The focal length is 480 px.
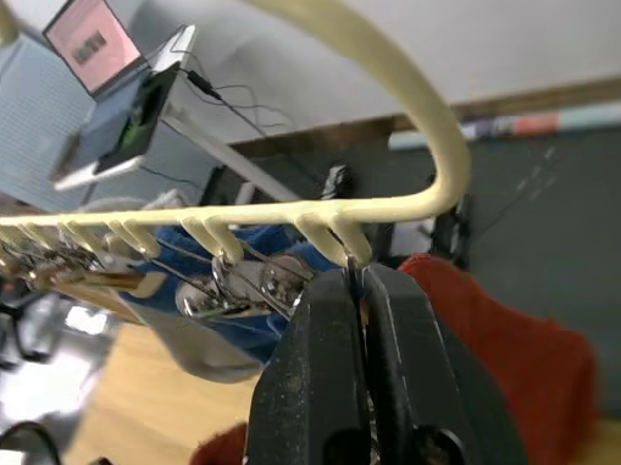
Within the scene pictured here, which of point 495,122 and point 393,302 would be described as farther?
point 495,122

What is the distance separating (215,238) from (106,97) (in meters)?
1.386

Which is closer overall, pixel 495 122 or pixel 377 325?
pixel 377 325

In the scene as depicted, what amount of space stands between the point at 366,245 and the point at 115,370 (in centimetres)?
62.0

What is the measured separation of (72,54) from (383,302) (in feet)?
4.831

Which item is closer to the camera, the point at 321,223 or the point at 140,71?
the point at 321,223

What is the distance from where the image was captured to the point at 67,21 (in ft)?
4.067

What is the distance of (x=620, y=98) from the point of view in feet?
3.196

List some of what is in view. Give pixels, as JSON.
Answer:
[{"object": "clip", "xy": [199, 300]}]

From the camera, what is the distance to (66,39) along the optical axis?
1274 millimetres

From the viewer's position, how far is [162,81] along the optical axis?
1097 mm

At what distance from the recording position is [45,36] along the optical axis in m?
1.300

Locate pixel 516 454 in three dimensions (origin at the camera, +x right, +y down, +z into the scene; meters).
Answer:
(0.027, 0.029, 0.061)

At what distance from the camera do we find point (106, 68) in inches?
49.84

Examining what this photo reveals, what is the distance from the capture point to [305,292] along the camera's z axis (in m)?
0.085

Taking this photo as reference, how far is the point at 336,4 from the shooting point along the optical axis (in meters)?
0.068

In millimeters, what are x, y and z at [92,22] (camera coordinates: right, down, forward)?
(-558, -536, 1206)
